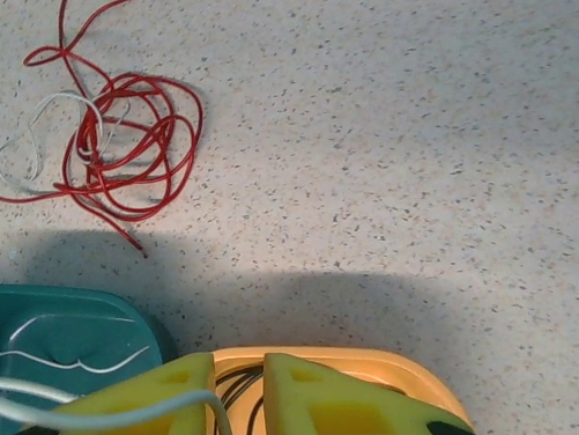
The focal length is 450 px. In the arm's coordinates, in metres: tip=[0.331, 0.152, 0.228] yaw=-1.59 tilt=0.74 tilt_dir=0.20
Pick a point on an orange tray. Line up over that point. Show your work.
Orange tray: pixel (376, 366)
Where the gripper would land: (304, 344)
Error right in the image: about 0.039 m
Error up in the image: about -0.009 m
Image right, in the arm's axes = (cos(yaw), sin(yaw)) = (cos(-1.59), sin(-1.59)) = (-0.019, -1.000)
Image up, in the arm's axes = (-sin(yaw), cos(yaw)) = (1.000, -0.019)
Move = error right * image right + error up * image up = 0.039 * (-0.019, -1.000) + (-0.009) * (1.000, -0.019) = (-0.010, -0.039) m
Goal = tip + move = (0.331, 0.152) + (-0.010, -0.039) = (0.321, 0.113) m
Length of the move = sqrt((-0.010)^2 + (-0.039)^2) = 0.040 m
Lined up to begin with (within 0.02 m)? 0.040 >= 0.02, so no
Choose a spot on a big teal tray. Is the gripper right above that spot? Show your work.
Big teal tray: pixel (65, 325)
Where the gripper would land: (304, 344)
Error right in the image: about -0.174 m
Error up in the image: about 0.014 m
Image right, in the arm's axes = (cos(yaw), sin(yaw)) = (cos(-1.59), sin(-1.59)) = (-0.019, -1.000)
Image up, in the arm's axes = (-sin(yaw), cos(yaw)) = (1.000, -0.019)
Move = error right * image right + error up * image up = -0.174 * (-0.019, -1.000) + 0.014 * (1.000, -0.019) = (0.017, 0.174) m
Goal = tip + move = (0.331, 0.152) + (0.017, 0.174) = (0.348, 0.326) m
Length of the move = sqrt(0.017^2 + 0.174^2) = 0.175 m
Lined up (within 0.02 m)? 0.175 >= 0.02, so no
